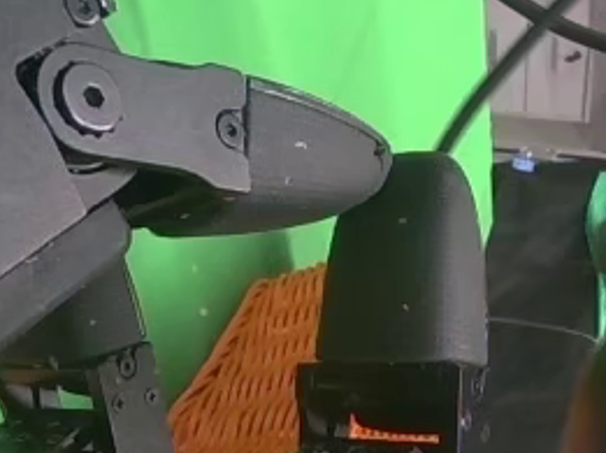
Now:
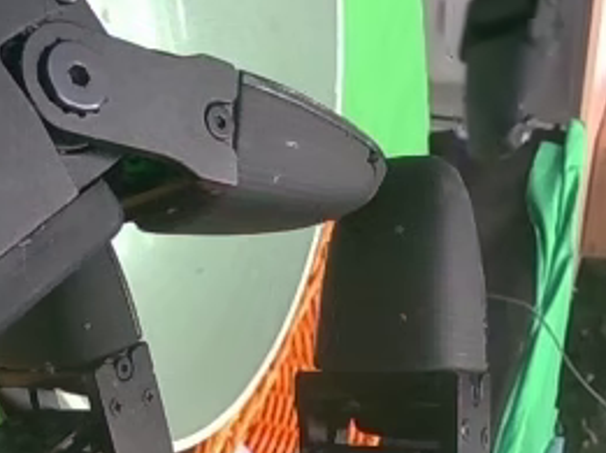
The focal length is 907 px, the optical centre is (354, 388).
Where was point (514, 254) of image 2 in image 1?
[575, 288]
